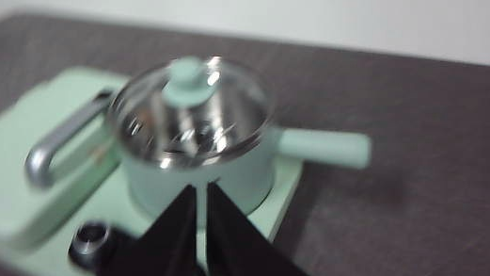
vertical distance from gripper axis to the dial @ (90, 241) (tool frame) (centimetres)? Around 17.7 cm down, I think.
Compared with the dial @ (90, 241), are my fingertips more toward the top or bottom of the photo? The fingertips are nearer the top of the photo than the dial @ (90, 241).
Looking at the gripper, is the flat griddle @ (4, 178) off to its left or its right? Easy: left.
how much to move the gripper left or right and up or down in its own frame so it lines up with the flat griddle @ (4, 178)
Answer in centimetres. Move 19.4 cm left and 15.7 cm down.
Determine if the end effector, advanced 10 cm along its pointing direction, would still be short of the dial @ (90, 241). Yes
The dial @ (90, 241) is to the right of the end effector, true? No
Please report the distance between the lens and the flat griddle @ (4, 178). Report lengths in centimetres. Looks like 42.2 cm.
